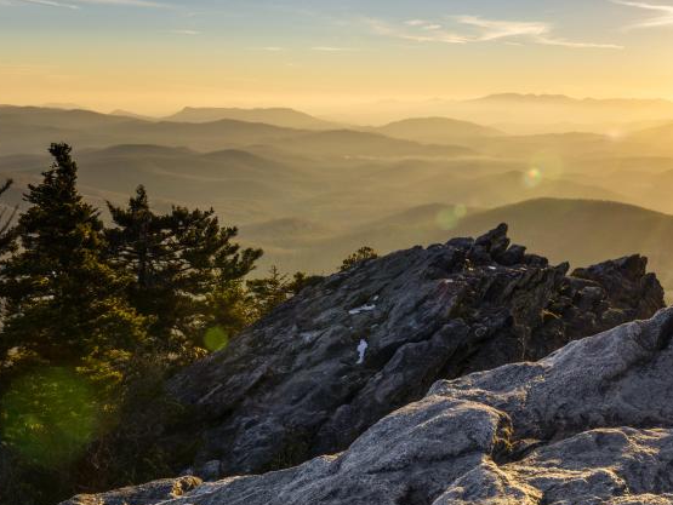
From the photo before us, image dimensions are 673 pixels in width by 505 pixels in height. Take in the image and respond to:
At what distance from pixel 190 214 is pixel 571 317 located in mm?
32815

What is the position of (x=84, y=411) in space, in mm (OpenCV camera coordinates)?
(-11614, 7342, 27613)

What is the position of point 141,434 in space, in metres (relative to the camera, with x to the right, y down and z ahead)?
(-8.93, 8.34, 27.46)

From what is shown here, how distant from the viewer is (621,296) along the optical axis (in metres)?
39.2

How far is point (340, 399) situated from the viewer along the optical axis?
27.3 metres

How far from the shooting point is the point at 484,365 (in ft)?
92.6

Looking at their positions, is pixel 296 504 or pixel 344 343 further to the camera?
pixel 344 343

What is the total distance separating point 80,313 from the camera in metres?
31.7

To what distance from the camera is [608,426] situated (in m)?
15.1

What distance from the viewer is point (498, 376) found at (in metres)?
18.6

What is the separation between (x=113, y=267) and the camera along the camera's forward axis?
147 ft

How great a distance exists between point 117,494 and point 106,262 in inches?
1050

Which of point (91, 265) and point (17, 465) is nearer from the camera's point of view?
point (17, 465)

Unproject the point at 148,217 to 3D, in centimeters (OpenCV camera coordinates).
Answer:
(-1416, -257, 4513)

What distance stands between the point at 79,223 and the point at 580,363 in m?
27.8

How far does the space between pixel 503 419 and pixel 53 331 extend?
24.7 meters

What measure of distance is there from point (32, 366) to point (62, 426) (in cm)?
760

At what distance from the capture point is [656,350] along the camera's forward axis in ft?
59.8

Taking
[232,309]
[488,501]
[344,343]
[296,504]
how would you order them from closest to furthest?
[488,501] → [296,504] → [344,343] → [232,309]

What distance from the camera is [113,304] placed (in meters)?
33.2

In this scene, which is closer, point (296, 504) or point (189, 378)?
point (296, 504)

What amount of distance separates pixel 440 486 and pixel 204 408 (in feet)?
61.0

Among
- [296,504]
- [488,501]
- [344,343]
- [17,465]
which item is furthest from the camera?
[344,343]
